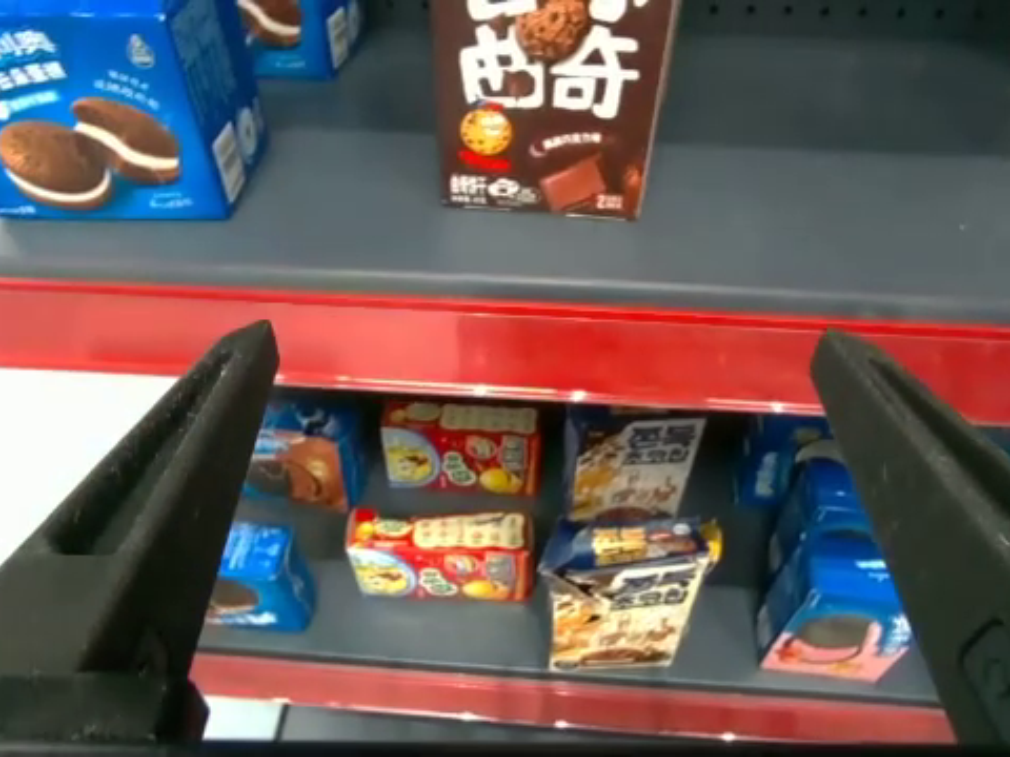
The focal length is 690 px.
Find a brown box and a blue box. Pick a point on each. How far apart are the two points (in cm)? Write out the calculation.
Brown box: pixel (541, 106), depth ≈ 27.5 cm
Blue box: pixel (83, 106), depth ≈ 27.1 cm
Offset across the image ≈ 18.3 cm
Depth offset = 27.5 − 27.1 = 0.4 cm
Total distance = √(offset across the image² + depth offset²) = √(18.3² + 0.4²) = 18.3 cm
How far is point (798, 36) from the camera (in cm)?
44.8
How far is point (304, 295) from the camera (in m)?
0.275
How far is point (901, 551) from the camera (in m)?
0.100
